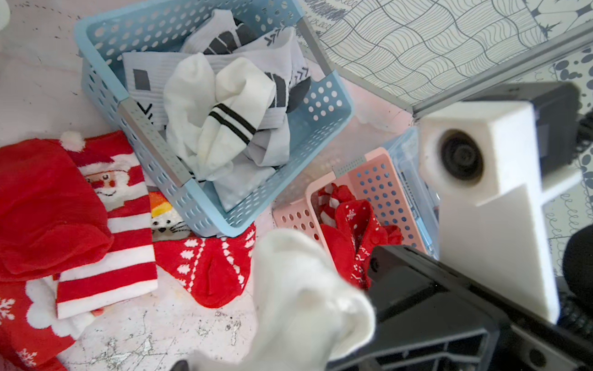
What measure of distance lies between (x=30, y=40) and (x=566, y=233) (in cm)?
84.2

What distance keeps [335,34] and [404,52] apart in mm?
156

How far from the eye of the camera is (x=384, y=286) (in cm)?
14.5

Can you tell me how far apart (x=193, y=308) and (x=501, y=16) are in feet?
2.155

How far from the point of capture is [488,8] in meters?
0.553

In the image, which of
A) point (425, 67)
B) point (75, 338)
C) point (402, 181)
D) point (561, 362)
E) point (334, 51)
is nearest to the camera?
point (561, 362)

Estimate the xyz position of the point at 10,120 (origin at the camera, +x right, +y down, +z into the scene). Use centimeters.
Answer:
(-25.2, -5.3, 25.7)

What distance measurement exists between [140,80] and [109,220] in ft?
0.428

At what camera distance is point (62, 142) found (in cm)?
26.3

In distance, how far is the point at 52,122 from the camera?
27.8 centimetres

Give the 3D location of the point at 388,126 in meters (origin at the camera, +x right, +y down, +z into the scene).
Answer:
(0.200, -0.120, 0.702)

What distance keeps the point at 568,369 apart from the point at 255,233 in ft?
0.951

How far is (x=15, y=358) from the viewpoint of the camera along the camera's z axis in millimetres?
212

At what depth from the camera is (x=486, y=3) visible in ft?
1.776

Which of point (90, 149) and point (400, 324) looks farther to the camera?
point (90, 149)

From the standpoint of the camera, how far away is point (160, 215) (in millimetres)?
321

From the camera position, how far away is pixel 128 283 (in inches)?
10.29

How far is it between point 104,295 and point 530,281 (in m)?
0.289

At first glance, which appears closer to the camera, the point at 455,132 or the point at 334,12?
the point at 455,132

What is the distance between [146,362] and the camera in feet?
0.922

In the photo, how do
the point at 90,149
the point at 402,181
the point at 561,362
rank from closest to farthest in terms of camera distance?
the point at 561,362, the point at 90,149, the point at 402,181

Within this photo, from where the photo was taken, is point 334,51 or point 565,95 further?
point 334,51

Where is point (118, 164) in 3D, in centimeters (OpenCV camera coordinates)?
(-17.6, -1.9, 29.5)
